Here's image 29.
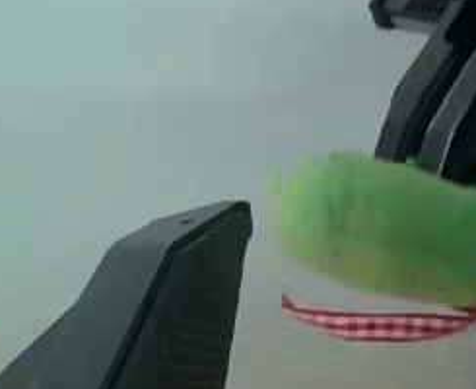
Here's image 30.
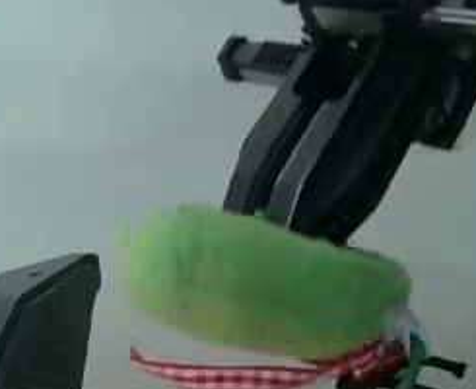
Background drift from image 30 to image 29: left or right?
right
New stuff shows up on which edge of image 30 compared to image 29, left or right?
right
